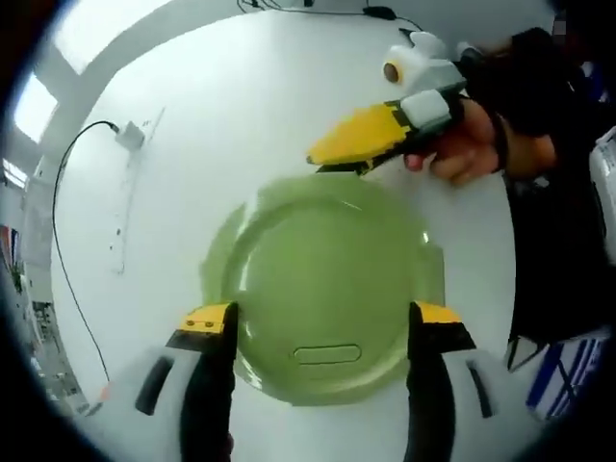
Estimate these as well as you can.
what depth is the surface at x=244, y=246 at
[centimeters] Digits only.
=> 12.5
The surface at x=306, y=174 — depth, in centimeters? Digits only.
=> 21.5
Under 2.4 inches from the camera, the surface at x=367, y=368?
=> No.
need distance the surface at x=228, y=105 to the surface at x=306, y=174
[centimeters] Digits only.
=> 16.9
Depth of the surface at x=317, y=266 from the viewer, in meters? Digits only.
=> 0.126
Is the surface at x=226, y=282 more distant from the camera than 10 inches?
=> No.
